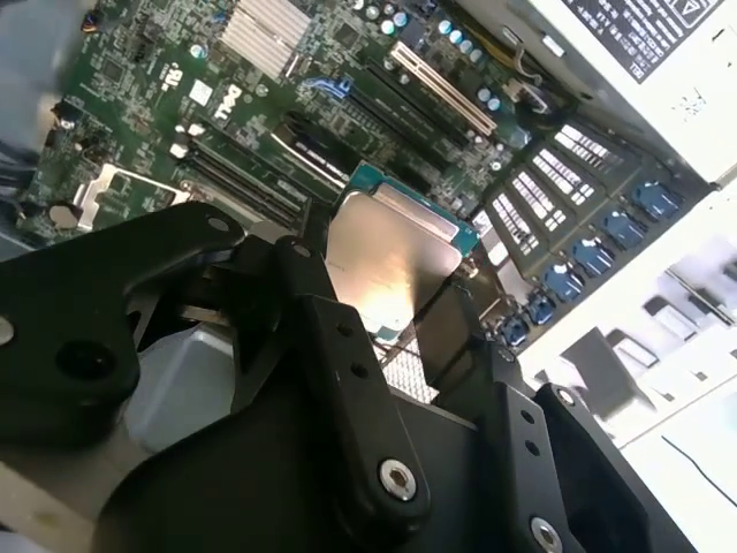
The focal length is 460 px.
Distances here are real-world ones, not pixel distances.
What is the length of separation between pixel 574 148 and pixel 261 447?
0.28 m

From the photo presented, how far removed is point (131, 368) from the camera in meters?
0.06

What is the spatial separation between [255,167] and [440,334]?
243 millimetres

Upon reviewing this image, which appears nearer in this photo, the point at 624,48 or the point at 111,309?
the point at 111,309

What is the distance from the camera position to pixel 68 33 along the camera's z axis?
0.30m

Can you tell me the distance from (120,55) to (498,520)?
346 millimetres

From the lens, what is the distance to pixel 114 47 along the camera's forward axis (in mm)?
296

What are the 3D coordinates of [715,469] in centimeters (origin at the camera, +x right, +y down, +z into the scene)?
(44.2, 24.6, 57.3)

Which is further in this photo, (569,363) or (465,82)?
(569,363)

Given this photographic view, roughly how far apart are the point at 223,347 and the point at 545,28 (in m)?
0.36

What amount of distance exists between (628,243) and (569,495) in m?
0.17

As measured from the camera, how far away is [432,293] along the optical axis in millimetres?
150

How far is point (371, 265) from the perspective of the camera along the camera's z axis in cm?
14.3

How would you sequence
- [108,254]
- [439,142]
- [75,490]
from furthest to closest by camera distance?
[439,142] → [108,254] → [75,490]

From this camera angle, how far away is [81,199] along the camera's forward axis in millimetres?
311

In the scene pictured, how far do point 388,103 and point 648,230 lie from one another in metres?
0.18

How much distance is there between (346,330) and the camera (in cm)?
8.8

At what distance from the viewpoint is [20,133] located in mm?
337

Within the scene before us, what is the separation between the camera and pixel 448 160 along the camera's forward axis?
13.16 inches

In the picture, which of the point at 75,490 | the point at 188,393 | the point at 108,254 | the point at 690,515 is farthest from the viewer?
the point at 690,515

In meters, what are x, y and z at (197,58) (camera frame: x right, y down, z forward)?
(-0.113, -0.144, 0.299)

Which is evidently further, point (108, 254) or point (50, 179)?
point (50, 179)

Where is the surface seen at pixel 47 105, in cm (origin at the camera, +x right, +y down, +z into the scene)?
(-23.2, -12.4, 32.7)
